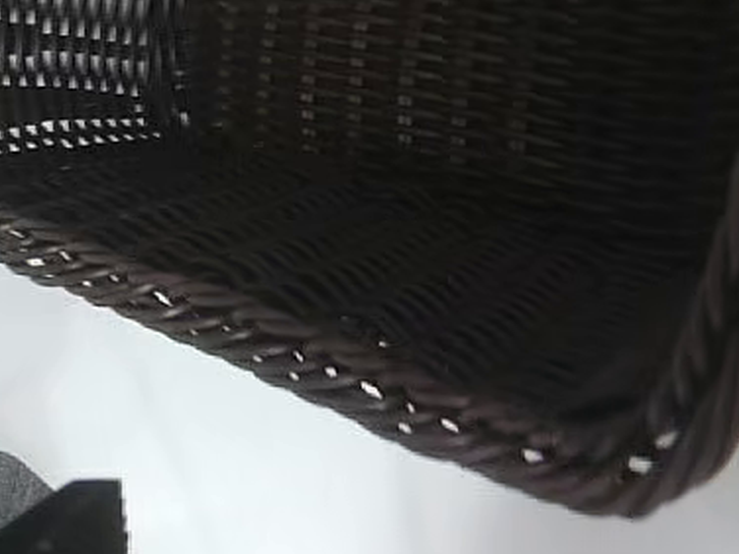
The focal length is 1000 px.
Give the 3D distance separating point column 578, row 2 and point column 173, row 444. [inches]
8.9 in
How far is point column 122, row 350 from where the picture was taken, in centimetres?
41.7 cm
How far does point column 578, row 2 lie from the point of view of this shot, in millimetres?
288 mm
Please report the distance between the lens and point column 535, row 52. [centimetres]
29.5 cm
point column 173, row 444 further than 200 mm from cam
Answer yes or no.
yes
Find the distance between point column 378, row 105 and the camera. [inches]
12.8 in
